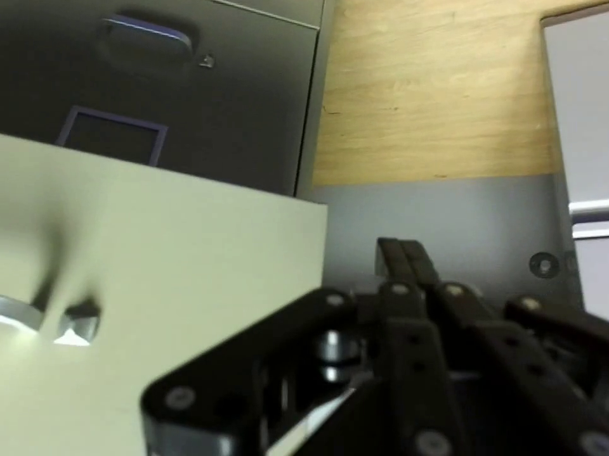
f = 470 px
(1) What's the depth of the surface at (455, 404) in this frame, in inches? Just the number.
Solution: 3.0
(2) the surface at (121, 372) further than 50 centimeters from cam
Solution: no
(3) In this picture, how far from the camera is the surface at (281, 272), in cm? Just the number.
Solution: 25.2
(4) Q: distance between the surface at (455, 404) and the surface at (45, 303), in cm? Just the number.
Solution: 20.2
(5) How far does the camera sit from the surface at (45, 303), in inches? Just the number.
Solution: 8.5
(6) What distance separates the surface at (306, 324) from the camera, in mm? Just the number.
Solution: 109
